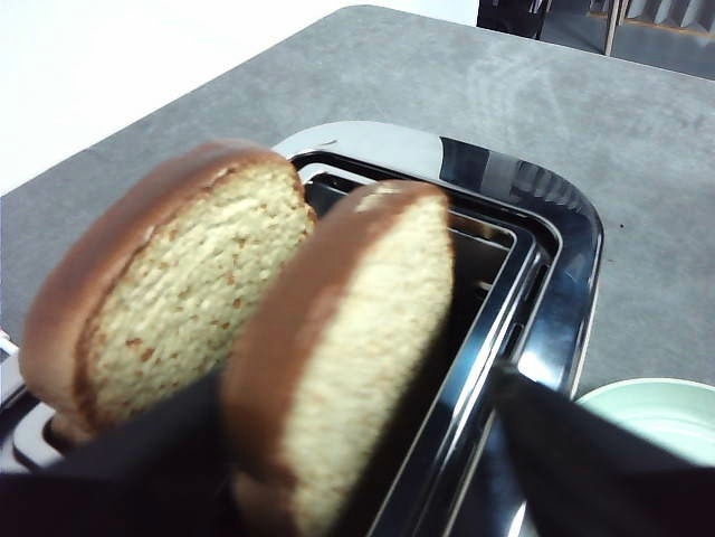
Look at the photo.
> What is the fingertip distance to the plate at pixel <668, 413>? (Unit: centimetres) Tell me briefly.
Estimated at 29.1 cm.
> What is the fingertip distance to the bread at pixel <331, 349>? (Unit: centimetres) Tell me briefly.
Estimated at 2.2 cm.
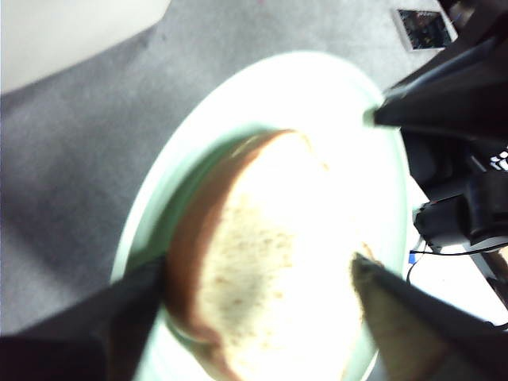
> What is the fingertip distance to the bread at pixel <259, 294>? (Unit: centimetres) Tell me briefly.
Estimated at 1.1 cm.
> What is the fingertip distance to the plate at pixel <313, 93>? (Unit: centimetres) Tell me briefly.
Estimated at 8.8 cm.
